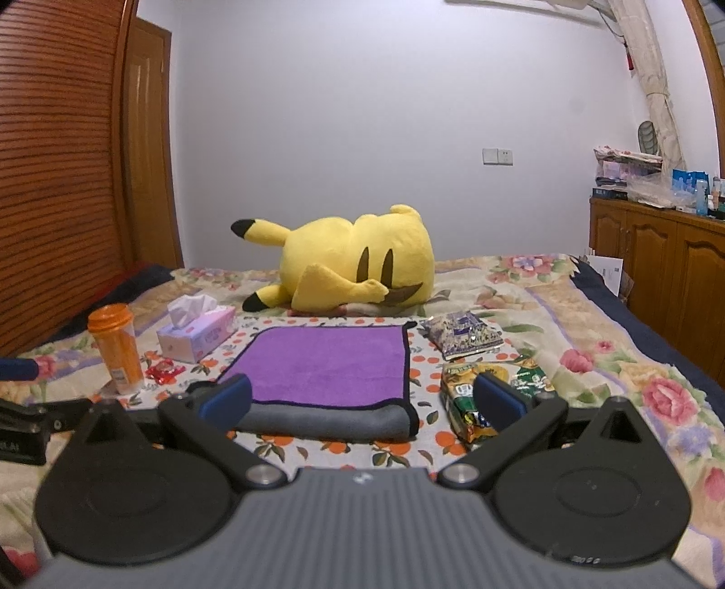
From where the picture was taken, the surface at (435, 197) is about 1.736 meters away.
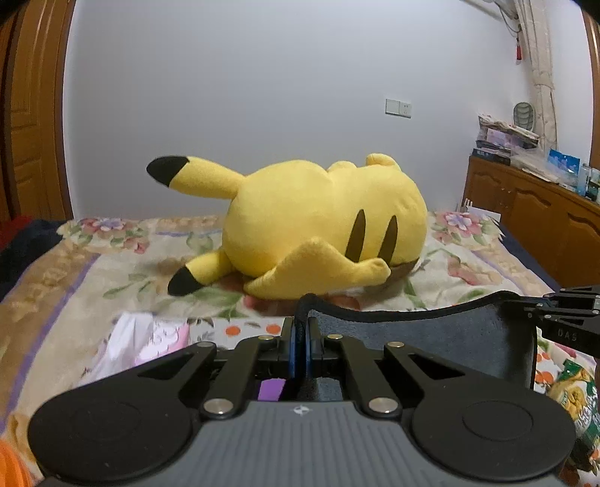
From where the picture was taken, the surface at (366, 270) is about 0.431 meters away.
